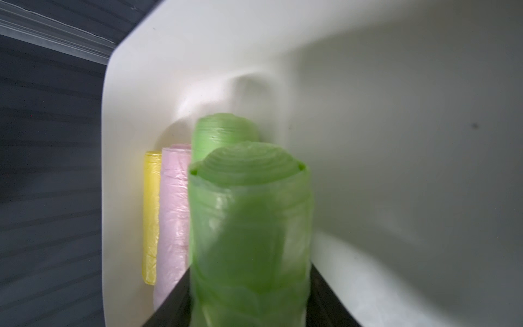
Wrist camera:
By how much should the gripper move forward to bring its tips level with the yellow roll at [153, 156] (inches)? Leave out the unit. 3.9
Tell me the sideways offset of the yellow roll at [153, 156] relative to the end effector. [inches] 3.9 to the left
